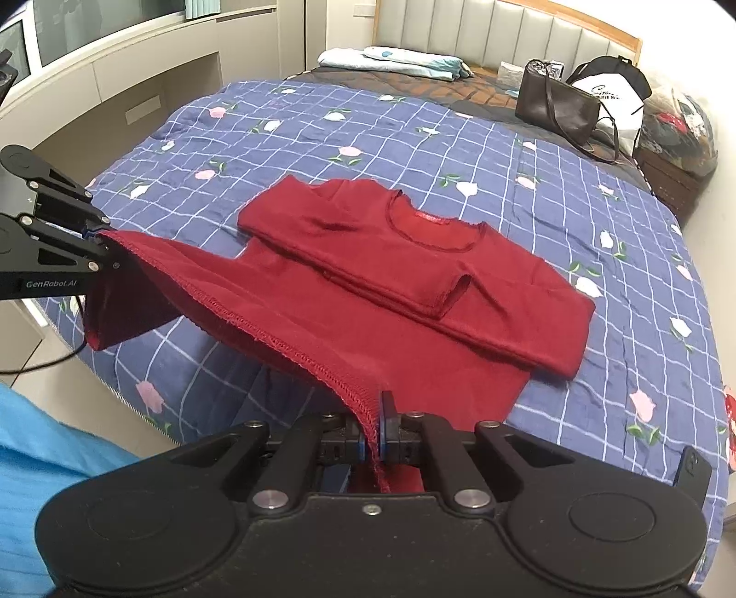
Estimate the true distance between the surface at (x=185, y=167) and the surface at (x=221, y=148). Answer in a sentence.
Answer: The segment joining the surface at (x=185, y=167) and the surface at (x=221, y=148) has a length of 98 mm.
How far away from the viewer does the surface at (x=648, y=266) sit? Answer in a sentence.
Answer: The distance from the camera to the surface at (x=648, y=266) comes out to 509 mm.
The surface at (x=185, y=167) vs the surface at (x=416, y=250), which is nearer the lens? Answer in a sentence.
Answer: Between the surface at (x=416, y=250) and the surface at (x=185, y=167), the nearer to the camera turns out to be the surface at (x=416, y=250).
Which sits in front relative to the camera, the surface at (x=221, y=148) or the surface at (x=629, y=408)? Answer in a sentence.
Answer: When the surface at (x=221, y=148) and the surface at (x=629, y=408) are compared by distance to the camera, the closer is the surface at (x=629, y=408).
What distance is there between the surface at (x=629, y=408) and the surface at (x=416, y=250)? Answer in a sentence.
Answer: The surface at (x=629, y=408) and the surface at (x=416, y=250) are 362 mm apart.
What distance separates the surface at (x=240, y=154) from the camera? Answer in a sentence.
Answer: The distance from the camera to the surface at (x=240, y=154) comes out to 650 mm.
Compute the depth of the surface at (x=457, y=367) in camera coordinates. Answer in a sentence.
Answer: In this image, the depth of the surface at (x=457, y=367) is roughly 358 mm.
